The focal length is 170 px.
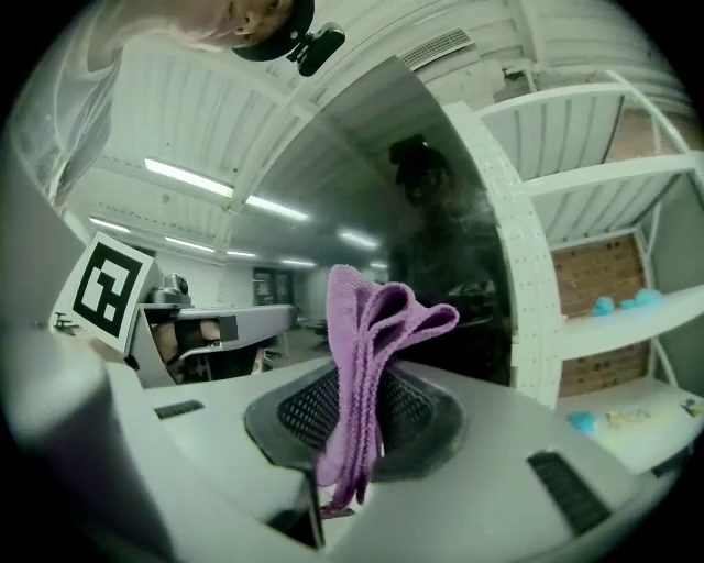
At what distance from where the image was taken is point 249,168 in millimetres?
1708

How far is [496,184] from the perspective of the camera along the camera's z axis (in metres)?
0.362

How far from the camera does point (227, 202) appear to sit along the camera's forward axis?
1929 millimetres

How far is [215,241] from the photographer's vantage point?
3.411 m

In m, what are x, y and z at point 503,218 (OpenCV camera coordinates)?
(0.390, -0.158, 0.346)

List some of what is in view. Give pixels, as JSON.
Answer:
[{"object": "cloth", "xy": [365, 331]}]

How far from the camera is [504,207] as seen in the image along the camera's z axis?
1.136 ft

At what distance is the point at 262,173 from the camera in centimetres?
182.4

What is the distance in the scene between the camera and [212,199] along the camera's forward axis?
1863 mm

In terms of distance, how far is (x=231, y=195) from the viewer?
64.91 inches
